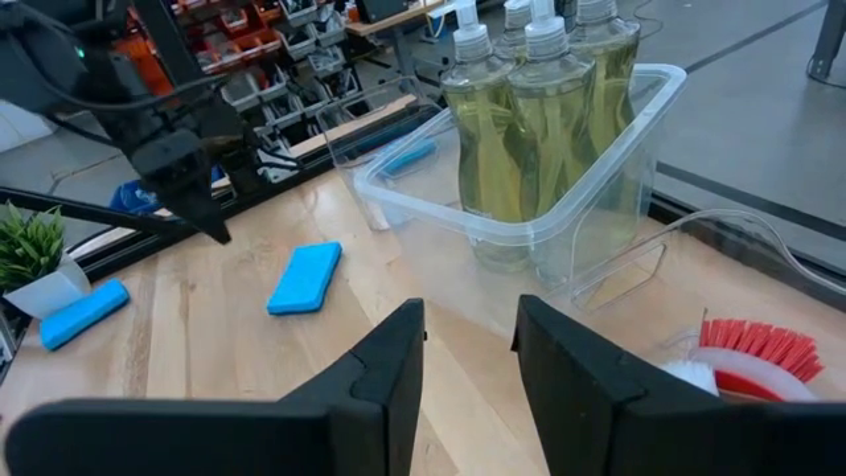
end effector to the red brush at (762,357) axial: 12.7 centimetres.
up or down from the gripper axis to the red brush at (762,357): Down.
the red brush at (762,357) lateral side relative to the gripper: Right.
